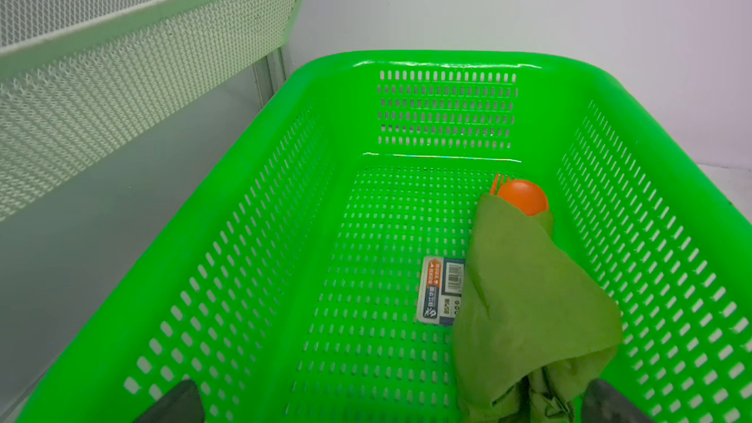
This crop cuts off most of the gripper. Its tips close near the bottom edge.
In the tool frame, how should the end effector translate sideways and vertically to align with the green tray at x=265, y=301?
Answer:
Go 7.5 centimetres left and 7.0 centimetres down.
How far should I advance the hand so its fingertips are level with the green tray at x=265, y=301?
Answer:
Roughly 11.4 centimetres.
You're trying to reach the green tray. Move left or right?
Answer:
Looks like left.
